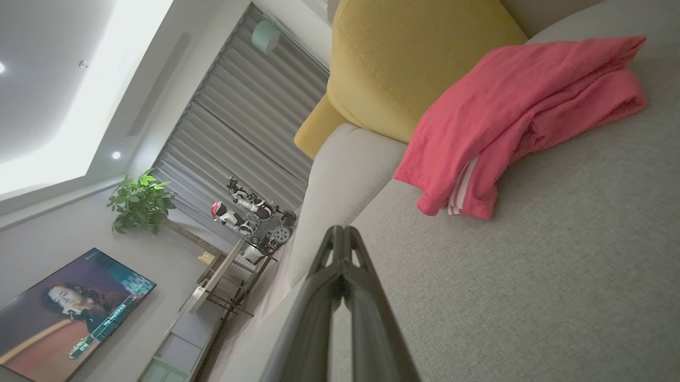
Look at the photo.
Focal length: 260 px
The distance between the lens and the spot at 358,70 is 58.4 centimeters.
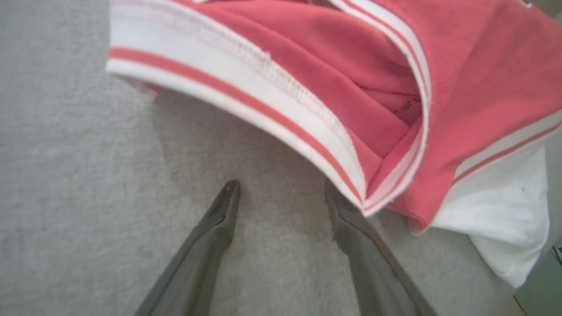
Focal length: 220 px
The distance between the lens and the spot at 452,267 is 13.7 centimeters.
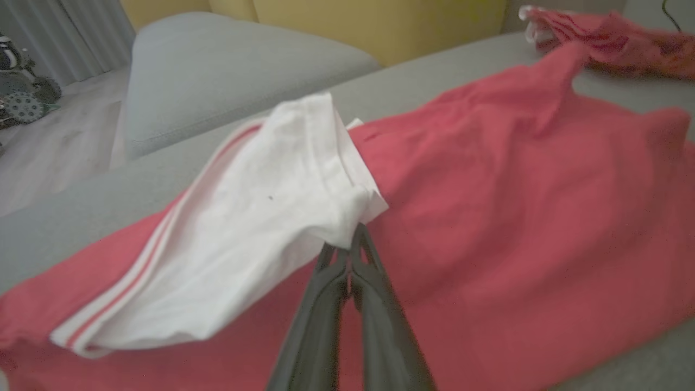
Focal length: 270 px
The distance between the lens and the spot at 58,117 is 171.1 centimeters.
